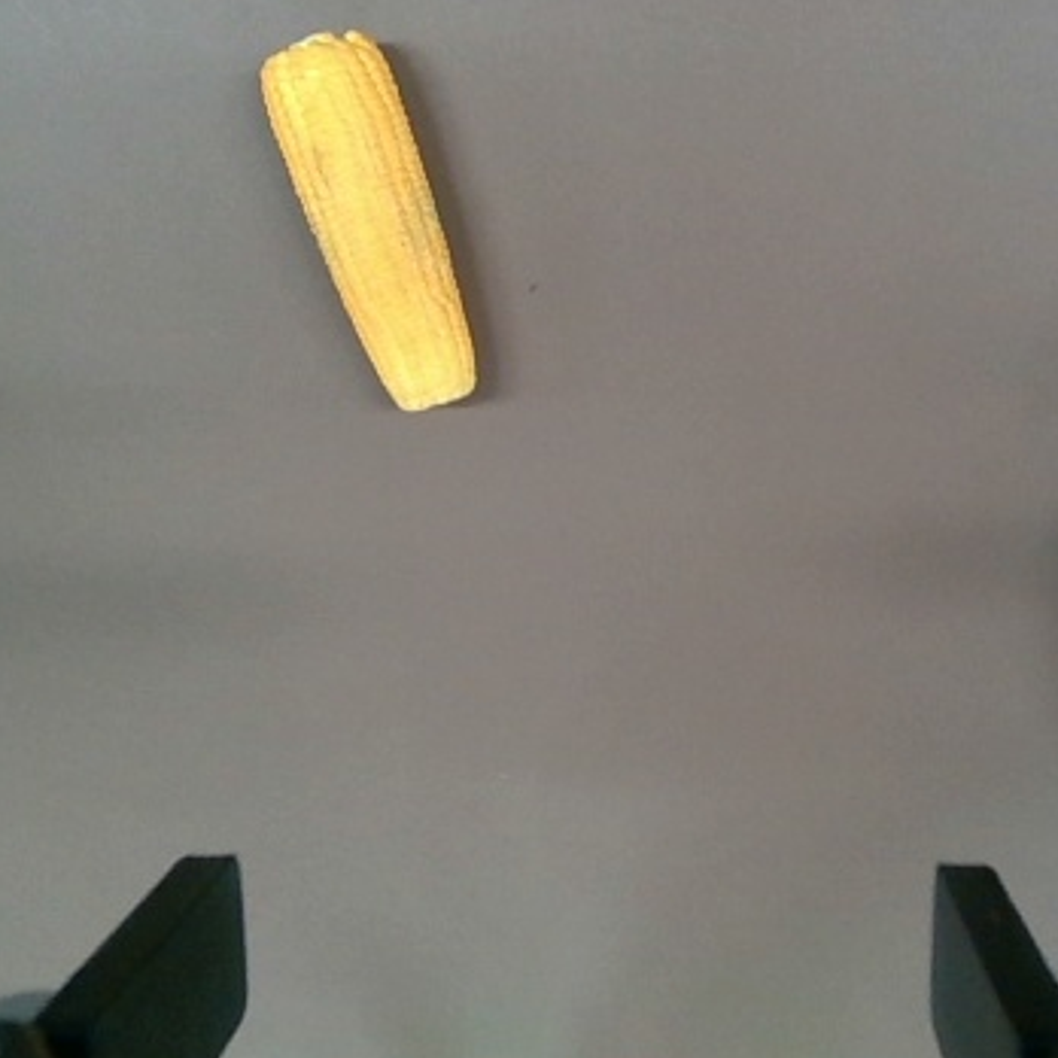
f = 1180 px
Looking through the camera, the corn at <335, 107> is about 17.8 inches away.
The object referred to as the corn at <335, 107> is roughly 6.0 inches long.
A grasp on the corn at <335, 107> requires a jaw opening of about 1.9 inches.
